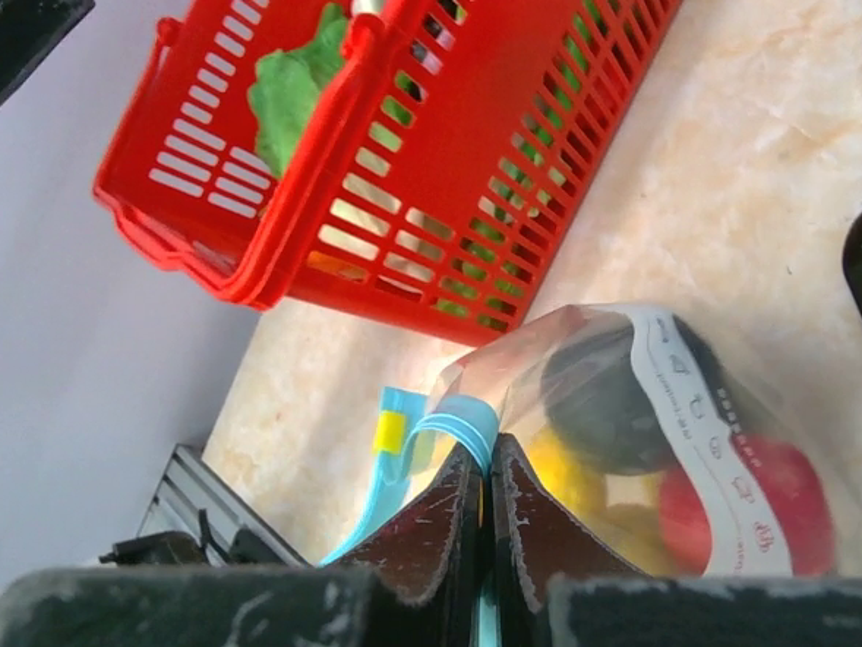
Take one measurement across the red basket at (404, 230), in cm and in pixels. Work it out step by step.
Actual size ≈ 39.9 cm
Opposite edges: (100, 171), (594, 171)
Size in pixels = 594 - 100 = 494 px
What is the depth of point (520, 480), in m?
0.111
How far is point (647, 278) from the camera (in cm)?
45.6
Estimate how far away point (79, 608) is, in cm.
3.2
